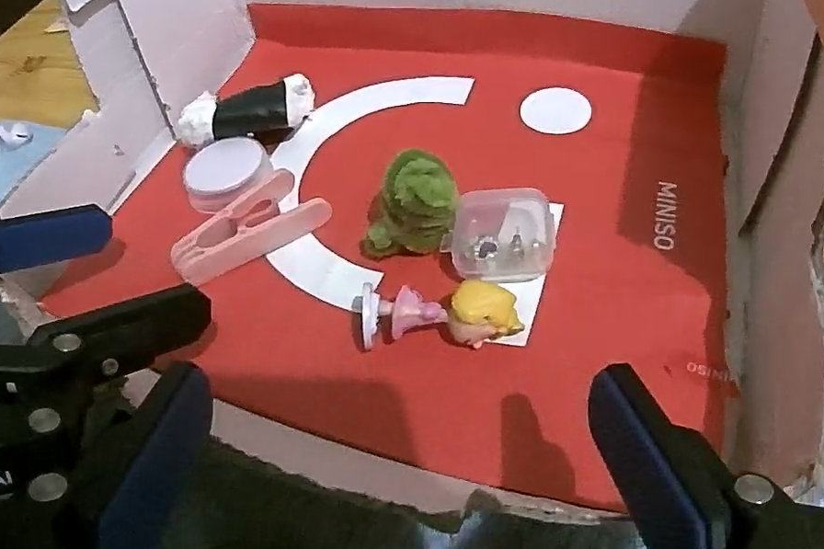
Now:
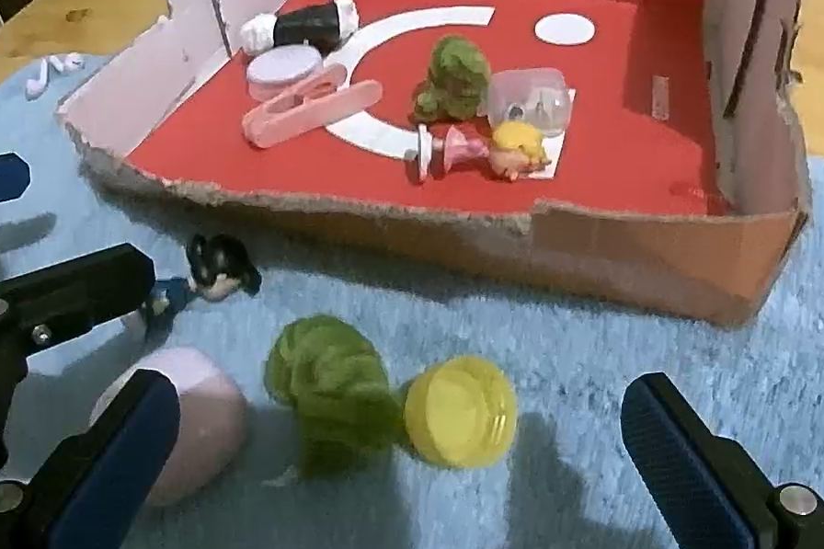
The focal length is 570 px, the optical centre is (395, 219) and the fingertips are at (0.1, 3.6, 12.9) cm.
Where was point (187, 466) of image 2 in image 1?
out of view
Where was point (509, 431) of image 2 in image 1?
out of view
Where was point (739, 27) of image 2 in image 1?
[767, 126]
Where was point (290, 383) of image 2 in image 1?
out of view
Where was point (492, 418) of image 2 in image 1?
out of view
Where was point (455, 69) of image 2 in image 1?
[411, 204]
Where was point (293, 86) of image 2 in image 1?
[230, 204]
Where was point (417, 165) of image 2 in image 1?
[361, 330]
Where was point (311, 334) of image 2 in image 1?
out of view
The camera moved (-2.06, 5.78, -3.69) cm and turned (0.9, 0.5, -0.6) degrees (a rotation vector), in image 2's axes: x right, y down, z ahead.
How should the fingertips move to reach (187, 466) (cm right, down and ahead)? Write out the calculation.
Same point in image 1: out of view, so can't triangulate
Depth by eye ≈ 13.9 cm
Right of the camera ≈ -5.8 cm
Down from the camera ≈ 6.8 cm
From the fingertips = (right, down, depth) - fingertips = (-5.8, 6.8, 13.9) - (0.1, 3.6, 12.9) = (-5.9, 3.2, 1.0) cm
Would the fingertips close on that exact spot? no
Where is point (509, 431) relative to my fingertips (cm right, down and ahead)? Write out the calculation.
Same point in image 1: out of view, so can't triangulate
Depth by eye ≈ 14.4 cm
Right of the camera ≈ 3.1 cm
Down from the camera ≈ 5.7 cm
From the fingertips = (right, down, depth) - fingertips = (3.1, 5.7, 14.4) - (0.1, 3.6, 12.9) = (3.0, 2.1, 1.5) cm
Would the fingertips close on that exact spot? no
